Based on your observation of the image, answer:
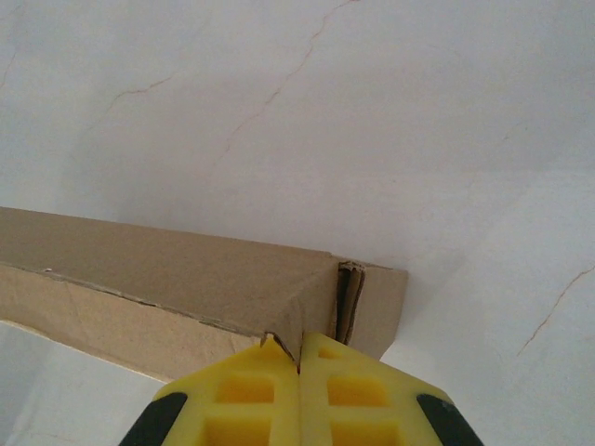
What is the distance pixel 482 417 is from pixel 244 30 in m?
0.36

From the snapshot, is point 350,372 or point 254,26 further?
point 254,26

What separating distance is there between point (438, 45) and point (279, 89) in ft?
0.42

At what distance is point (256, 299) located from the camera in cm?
9.3

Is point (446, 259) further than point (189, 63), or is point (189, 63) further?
point (189, 63)

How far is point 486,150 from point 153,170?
0.29m

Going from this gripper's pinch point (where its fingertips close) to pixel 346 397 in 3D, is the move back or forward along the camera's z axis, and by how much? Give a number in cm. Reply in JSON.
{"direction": "back", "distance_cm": 2.2}

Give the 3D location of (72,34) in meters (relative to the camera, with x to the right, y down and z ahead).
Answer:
(-0.265, -0.224, 0.429)

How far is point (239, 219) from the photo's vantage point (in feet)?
1.02

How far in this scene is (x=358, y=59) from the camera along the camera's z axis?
28.7 cm

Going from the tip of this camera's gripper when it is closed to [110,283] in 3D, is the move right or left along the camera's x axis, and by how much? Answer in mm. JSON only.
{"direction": "left", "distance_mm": 57}

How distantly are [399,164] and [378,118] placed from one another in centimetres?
4.0

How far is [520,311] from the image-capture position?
0.23 m

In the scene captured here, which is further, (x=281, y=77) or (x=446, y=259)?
(x=281, y=77)

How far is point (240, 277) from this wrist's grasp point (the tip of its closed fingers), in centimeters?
2.8

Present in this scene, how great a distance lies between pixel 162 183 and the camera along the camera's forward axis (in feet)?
1.14

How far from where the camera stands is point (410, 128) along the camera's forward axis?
265mm

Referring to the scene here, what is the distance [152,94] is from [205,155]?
0.10m

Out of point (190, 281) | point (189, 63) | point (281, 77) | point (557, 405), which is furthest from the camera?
point (189, 63)

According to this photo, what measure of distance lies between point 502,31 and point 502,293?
178 millimetres

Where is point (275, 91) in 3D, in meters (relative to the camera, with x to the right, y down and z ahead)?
(-0.017, -0.113, 0.312)

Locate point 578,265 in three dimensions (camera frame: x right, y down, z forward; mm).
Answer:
(170, 25, 217)

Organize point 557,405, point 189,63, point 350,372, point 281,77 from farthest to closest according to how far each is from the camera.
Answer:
point 189,63 → point 281,77 → point 557,405 → point 350,372

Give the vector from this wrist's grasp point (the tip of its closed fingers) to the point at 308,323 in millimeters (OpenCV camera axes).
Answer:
(2, -7, 4)

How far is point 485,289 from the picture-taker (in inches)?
9.25

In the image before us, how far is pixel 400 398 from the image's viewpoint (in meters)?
0.06

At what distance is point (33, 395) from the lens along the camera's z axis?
381 millimetres
